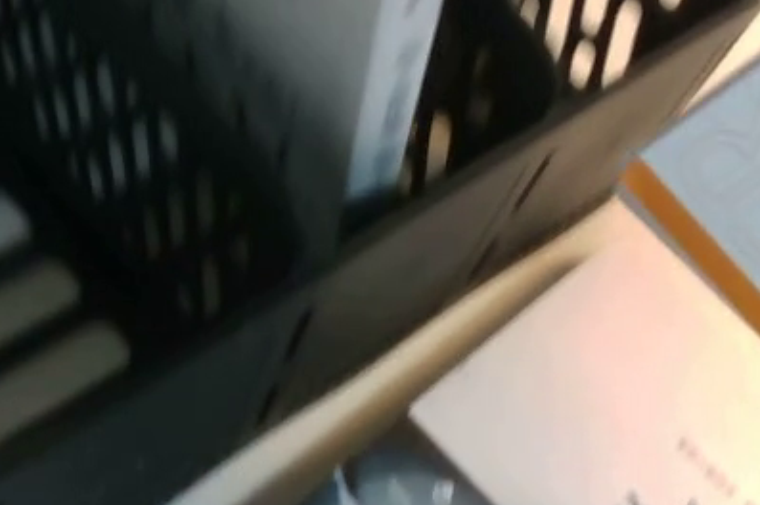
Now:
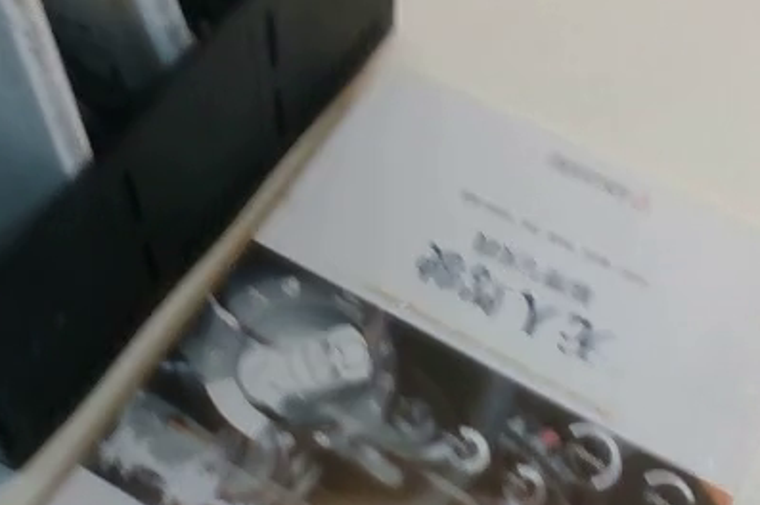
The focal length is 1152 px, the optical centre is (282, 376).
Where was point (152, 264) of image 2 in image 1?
[279, 409]
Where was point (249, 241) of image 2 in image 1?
[403, 412]
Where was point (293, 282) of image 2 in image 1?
[448, 488]
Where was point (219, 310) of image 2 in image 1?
[344, 495]
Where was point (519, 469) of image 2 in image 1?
out of view
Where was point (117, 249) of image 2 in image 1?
[257, 391]
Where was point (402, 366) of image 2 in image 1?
out of view
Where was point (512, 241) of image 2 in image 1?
out of view
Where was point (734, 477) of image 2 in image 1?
out of view
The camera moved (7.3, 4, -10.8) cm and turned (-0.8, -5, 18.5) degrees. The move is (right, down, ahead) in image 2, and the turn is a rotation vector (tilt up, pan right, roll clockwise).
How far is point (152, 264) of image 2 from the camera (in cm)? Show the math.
Match in image 1: (279, 409)
Lens distortion: small
Without the rotation = (279, 409) rotated by (0.8, 5, -18.5) degrees = (386, 376)
Parallax in x = 386 − 152 = 234 px
Pixels from centre = 386 − 282 = 104 px
Depth = (focal length × move right − pixels from centre × move ahead) ÷ parallax = (1152 × 7.3 − 104 × (-10.8)) ÷ 234 = (8409.6 − (-1123.2)) ÷ 234 = 9532.8 ÷ 234 = 40.7 cm
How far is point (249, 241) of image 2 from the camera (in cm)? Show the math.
Match in image 1: (403, 412)
Lens distortion: small
Without the rotation = (403, 412) rotated by (0.8, 5, -18.5) degrees = (507, 340)
Parallax in x = 507 − 249 = 258 px
Pixels from centre = 507 − 282 = 225 px
Depth = (focal length × move right − pixels from centre × move ahead) ÷ parallax = (1152 × 7.3 − 225 × (-10.8)) ÷ 258 = (8409.6 − (-2430)) ÷ 258 = 10839.6 ÷ 258 = 42.0 cm
